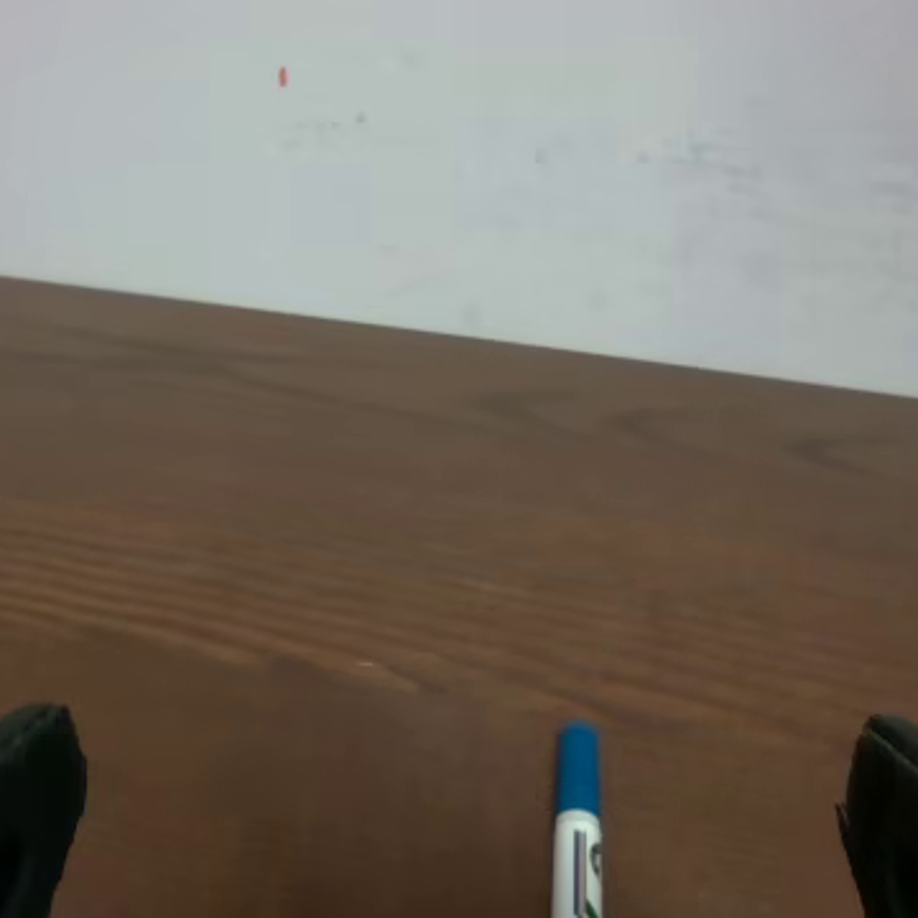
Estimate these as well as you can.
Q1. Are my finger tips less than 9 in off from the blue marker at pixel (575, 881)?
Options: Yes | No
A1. Yes

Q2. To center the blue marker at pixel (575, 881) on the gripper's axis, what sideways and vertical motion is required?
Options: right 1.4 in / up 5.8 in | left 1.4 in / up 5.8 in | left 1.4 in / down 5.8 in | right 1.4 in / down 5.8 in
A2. right 1.4 in / down 5.8 in

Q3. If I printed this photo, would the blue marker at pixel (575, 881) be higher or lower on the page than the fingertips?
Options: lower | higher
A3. lower

